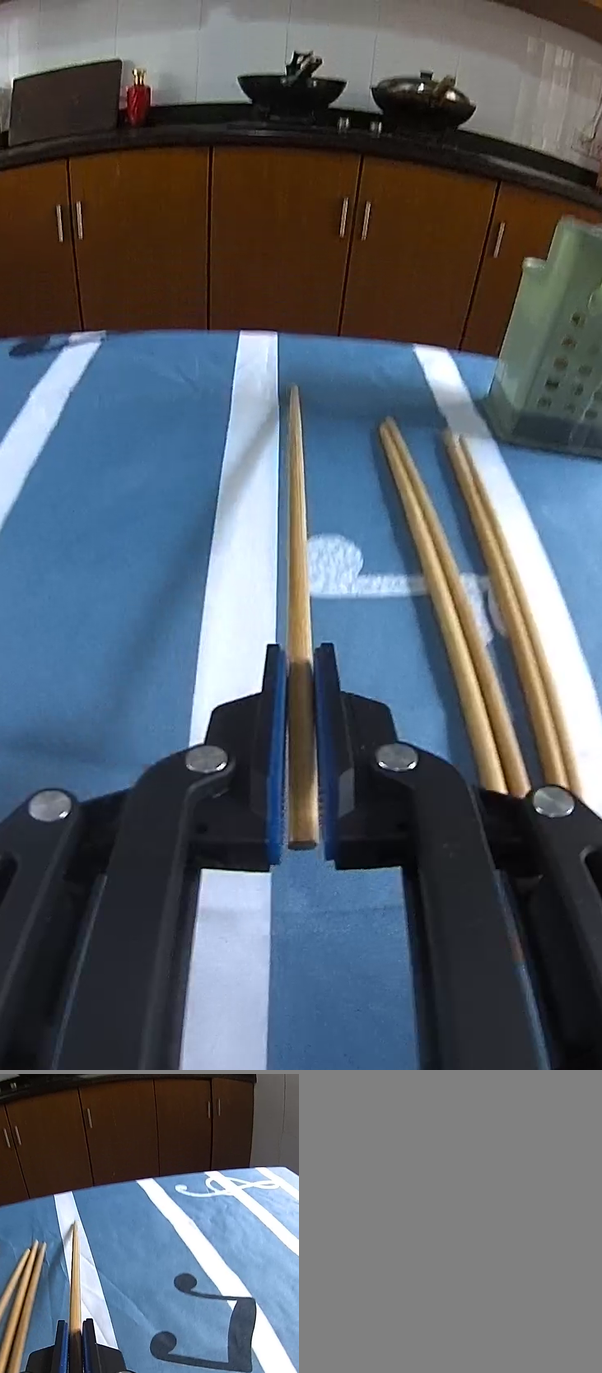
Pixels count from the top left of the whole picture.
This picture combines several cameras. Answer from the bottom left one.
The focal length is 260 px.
> Is the distance from the camera to the spot at pixel column 141, row 1331 greater than the distance to the spot at pixel column 69, row 1182?
no
> Guess how far the spot at pixel column 14, row 1111 is from the lens. In millimeters, please. Leave out the unit.
1088
> Verify: the spot at pixel column 142, row 1299 has smaller depth from the camera than the spot at pixel column 207, row 1195.
yes
